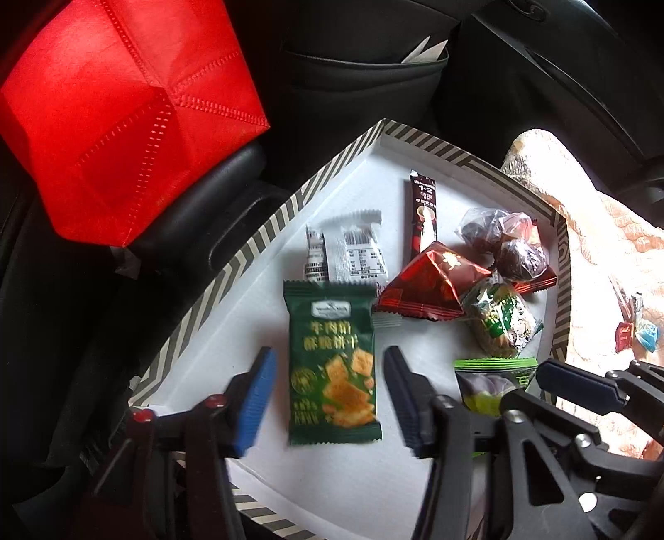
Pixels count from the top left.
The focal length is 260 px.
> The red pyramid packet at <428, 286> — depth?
13.2cm.
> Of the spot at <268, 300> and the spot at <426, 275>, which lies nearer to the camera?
The spot at <426, 275>.
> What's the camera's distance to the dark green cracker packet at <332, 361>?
12.9cm.
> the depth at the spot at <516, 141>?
32.4cm.
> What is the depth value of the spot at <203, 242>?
17.9cm.
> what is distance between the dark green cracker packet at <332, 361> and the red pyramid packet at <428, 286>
6.6cm.
